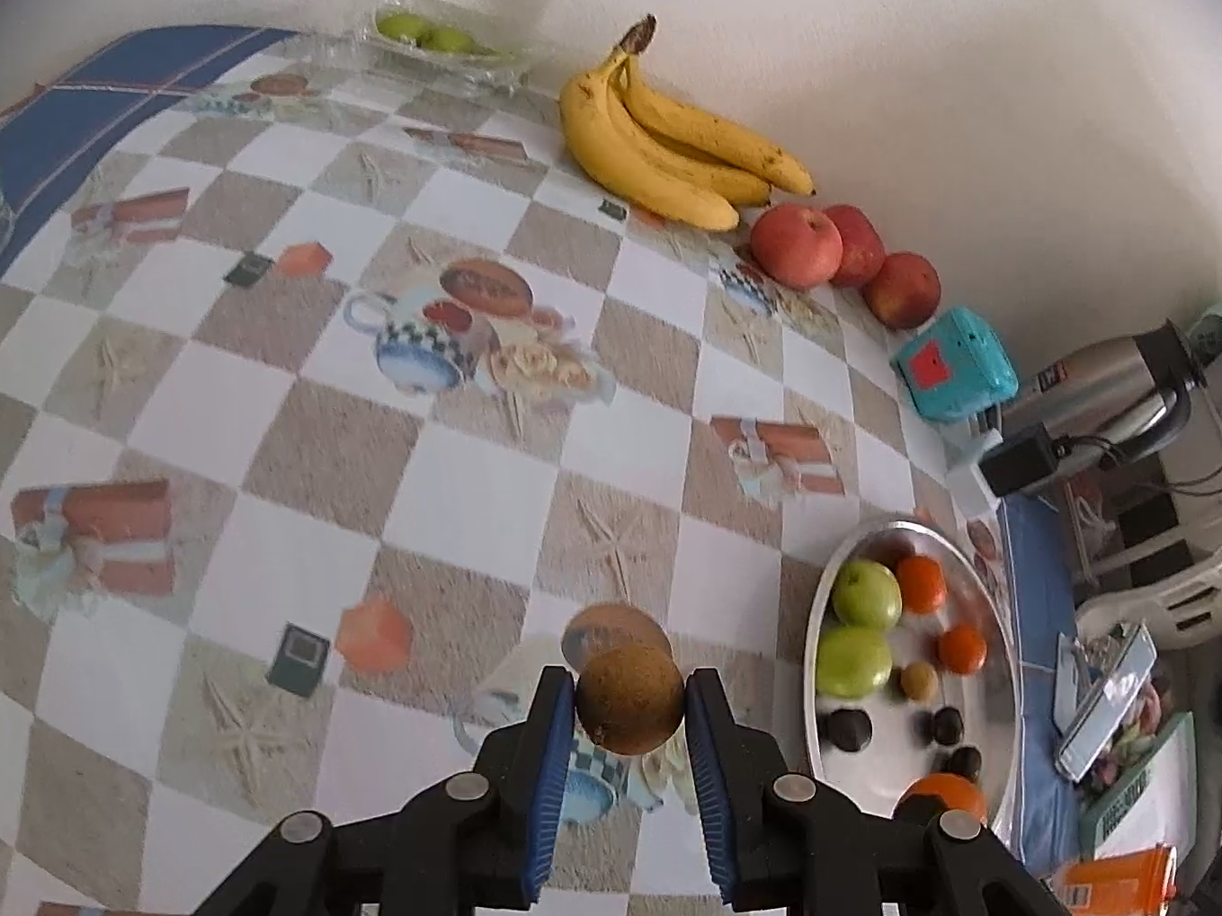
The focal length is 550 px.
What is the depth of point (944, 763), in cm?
30.9
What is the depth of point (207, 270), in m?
0.202
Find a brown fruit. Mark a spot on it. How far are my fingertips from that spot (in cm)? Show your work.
Where the fingertips would meet: pixel (621, 680), depth ≈ 13.1 cm
Brown fruit: pixel (630, 689), depth ≈ 11.2 cm
Ahead = object depth - fingertip depth = 11.2 - 13.1 = -1.9 cm
Right of the fingertips ≈ 0.2 cm
Down from the fingertips ≈ -0.3 cm
Total distance = √(ahead² + right² + down²) = √((-1.9)² + 0.2² + (-0.3)²) = 1.9 cm
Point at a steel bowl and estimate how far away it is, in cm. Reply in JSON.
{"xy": [875, 774], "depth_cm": 27.9}
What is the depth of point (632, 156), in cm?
32.7
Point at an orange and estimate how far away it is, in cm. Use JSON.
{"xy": [920, 575], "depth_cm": 31.1}
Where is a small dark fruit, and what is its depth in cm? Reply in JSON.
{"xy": [850, 729], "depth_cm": 25.8}
